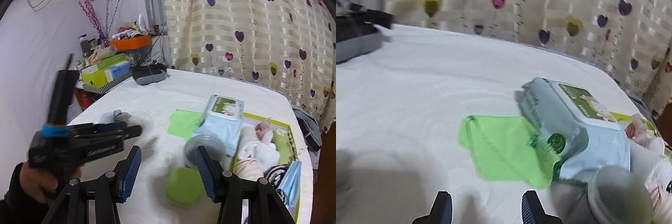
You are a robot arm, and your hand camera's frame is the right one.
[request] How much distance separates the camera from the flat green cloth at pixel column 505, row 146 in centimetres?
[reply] 25.6 cm
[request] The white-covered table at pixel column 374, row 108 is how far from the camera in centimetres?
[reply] 25.6 cm
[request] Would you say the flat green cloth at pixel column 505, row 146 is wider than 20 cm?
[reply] no
